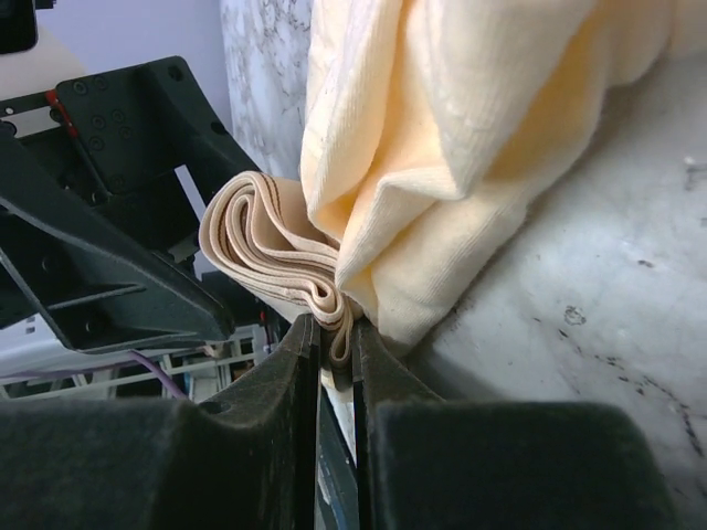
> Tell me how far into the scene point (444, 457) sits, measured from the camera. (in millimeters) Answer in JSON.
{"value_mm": 31}
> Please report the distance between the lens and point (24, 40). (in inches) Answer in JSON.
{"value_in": 7.1}
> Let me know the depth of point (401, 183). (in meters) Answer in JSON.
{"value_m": 0.080}
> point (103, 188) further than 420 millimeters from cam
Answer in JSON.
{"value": false}
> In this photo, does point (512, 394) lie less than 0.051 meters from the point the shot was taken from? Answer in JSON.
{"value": false}
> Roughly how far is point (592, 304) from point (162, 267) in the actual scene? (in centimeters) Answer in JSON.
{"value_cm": 13.8}
